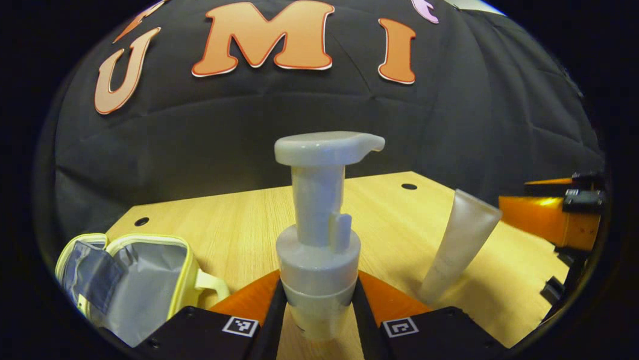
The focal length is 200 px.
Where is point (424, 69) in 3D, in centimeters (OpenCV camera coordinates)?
(19.4, -23.8, 26.5)

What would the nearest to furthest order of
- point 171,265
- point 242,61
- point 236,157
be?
point 171,265
point 242,61
point 236,157

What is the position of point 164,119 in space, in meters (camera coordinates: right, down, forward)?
(-0.215, -0.101, 0.194)

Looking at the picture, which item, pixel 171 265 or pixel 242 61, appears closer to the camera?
pixel 171 265

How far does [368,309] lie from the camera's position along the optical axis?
0.238ft

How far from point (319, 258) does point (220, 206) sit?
0.775ft

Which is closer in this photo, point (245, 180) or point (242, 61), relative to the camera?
point (242, 61)

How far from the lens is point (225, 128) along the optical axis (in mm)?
236

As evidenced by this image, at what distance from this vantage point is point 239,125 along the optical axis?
24.0 cm

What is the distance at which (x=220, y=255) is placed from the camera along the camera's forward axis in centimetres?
16.0

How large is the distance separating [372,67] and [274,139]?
198 millimetres

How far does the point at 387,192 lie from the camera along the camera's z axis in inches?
11.37

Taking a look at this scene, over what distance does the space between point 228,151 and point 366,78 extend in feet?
0.786

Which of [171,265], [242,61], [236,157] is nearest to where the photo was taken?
[171,265]

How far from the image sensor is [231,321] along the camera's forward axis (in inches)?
2.07

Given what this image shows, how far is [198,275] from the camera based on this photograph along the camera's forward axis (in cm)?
9.9

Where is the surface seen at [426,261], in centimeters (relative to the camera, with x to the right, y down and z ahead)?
(9.9, 8.3, 14.2)

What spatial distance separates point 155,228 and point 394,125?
0.424 m

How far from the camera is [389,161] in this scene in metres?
0.352

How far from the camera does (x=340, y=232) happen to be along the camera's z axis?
73 millimetres

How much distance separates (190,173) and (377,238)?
11.09 inches

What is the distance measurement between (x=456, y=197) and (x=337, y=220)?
0.066m

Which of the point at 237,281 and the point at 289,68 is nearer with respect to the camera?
the point at 237,281
